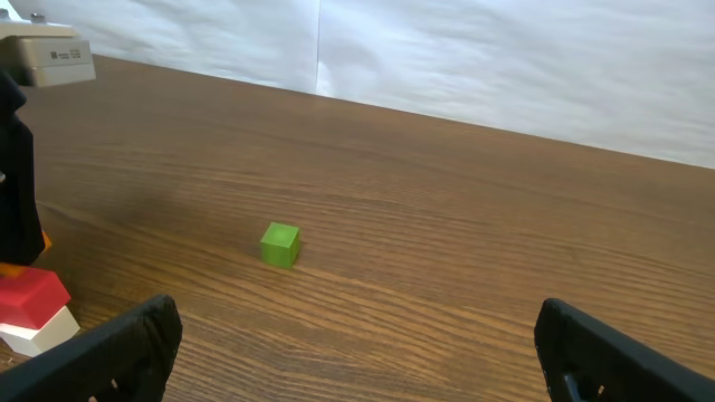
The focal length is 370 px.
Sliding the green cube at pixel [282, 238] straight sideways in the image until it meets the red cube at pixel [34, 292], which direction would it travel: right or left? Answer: Left.
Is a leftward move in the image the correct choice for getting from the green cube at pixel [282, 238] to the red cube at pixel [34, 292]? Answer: Yes.
